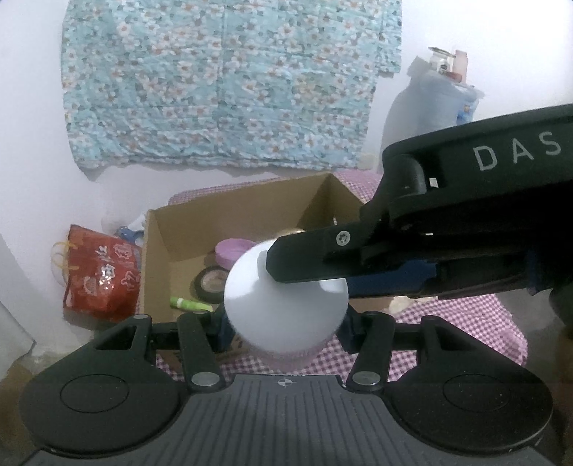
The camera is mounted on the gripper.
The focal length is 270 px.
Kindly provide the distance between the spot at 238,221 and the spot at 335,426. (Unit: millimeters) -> It's about 402mm.
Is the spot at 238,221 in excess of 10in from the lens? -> Yes
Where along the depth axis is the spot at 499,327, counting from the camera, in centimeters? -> The spot at 499,327 sits about 31.3cm away.
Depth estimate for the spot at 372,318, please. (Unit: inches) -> The camera is 3.9in from the spot at 372,318.
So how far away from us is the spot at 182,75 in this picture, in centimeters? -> Roughly 76.3cm.
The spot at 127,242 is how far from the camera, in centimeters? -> 85.2cm.
